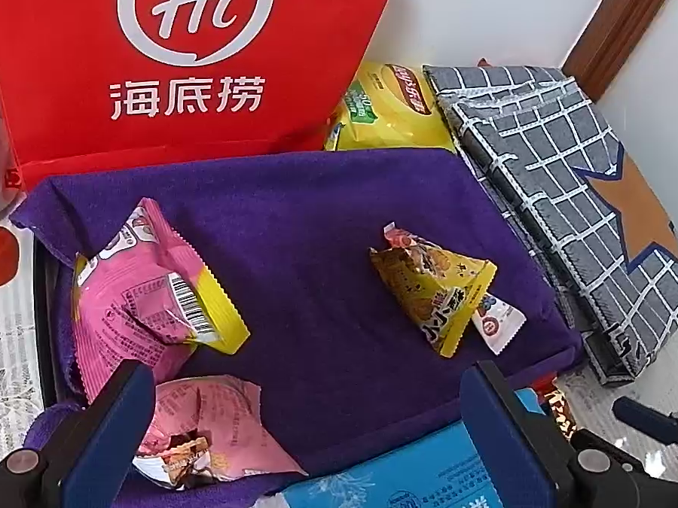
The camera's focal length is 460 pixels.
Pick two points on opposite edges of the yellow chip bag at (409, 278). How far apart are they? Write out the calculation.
Actual size ≈ 7.9 cm
Opposite edges: (371, 259), (474, 313)
Size in pixels = √((474 - 371)² + (313 - 259)²) = 116 px
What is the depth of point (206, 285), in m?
0.23
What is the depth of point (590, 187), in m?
0.44
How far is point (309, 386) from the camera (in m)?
0.26
